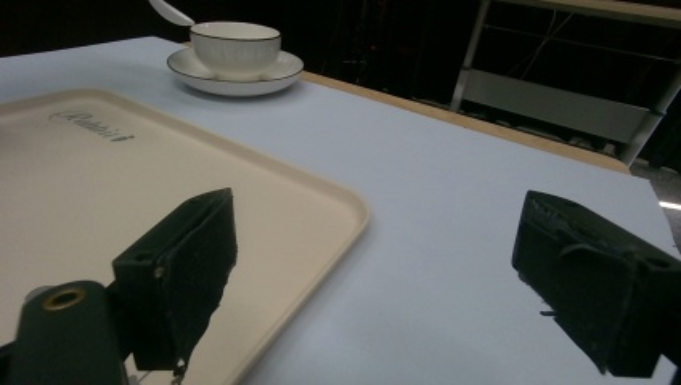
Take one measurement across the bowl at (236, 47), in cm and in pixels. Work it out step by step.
Real size ~ 10.2 cm
Opposite edges: (195, 50), (278, 50)
Size in the image = 278 - 195 = 83 px
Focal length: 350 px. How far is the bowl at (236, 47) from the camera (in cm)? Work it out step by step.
Distance = focal length * real size / size in the image = 350 * 10.2 / 83 = 43.0 cm
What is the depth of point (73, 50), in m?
0.554
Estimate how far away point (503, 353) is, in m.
0.192
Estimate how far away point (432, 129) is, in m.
0.432
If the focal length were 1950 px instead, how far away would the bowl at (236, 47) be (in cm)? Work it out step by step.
Distance = focal length * real size / size in the image = 1950 * 10.2 / 83 = 239.6 cm
